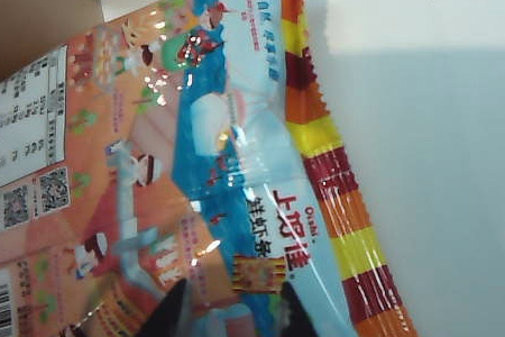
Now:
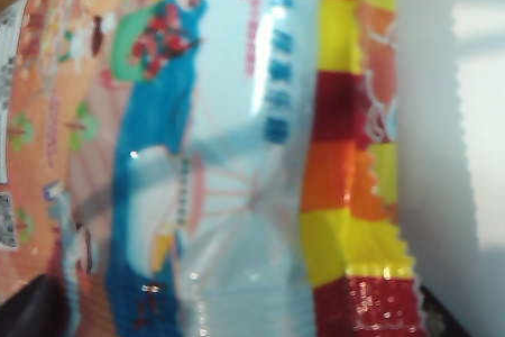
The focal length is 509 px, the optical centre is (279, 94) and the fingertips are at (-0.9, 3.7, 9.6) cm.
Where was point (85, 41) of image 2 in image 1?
[137, 58]
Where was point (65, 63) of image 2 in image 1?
[122, 73]
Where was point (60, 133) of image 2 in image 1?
[126, 109]
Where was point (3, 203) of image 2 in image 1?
[57, 177]
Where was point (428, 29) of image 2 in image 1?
[316, 54]
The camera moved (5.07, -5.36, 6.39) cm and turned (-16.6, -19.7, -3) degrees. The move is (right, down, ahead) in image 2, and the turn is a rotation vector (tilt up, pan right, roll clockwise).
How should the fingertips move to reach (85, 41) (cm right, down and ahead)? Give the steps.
Match in image 1: (137, 58)
Lens distortion: small
Without the rotation = (137, 58) rotated by (16.6, 19.7, 3) degrees = (320, -98)
Shift in x = 320 - 85 = 235 px
Pixels from centre = 320 - 279 = 41 px
Depth = (focal length · move right - pixels from centre · move ahead) / shift = (509 · 5.07 - 41 · 6.39) / 235 = (2580.63 - 261.99) / 235 = 2318.64 / 235 = 9.9 cm
Right of the camera = (x - centre x) · depth / focal length = (85 - 279) · 9.9 / 509 = -3.8 cm
Down from the camera = (y - centre y) · depth / focal length = (41 - 94) · 9.9 / 509 = -1.0 cm
Offset = (right, down, depth) - fingertips = (-3.8, -1.0, 9.9) - (-0.9, 3.7, 9.6) = (-2.9, -4.7, 0.3) cm
Between the fingers? no
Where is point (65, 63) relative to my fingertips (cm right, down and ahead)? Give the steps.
Match in image 1: (122, 73)
Lens distortion: small
Without the rotation = (122, 73) rotated by (16.6, 19.7, 3) degrees = (305, -82)
Shift in x = 305 - 65 = 240 px
Pixels from centre = 305 - 279 = 26 px
Depth = (focal length · move right - pixels from centre · move ahead) / shift = (509 · 5.07 - 26 · 6.39) / 240 = (2580.63 - 166.14) / 240 = 2414.49 / 240 = 10.1 cm
Right of the camera = (x - centre x) · depth / focal length = (65 - 279) · 10.1 / 509 = -4.2 cm
Down from the camera = (y - centre y) · depth / focal length = (63 - 94) · 10.1 / 509 = -0.6 cm
Offset = (right, down, depth) - fingertips = (-4.2, -0.6, 10.1) - (-0.9, 3.7, 9.6) = (-3.3, -4.3, 0.5) cm
Between the fingers? no
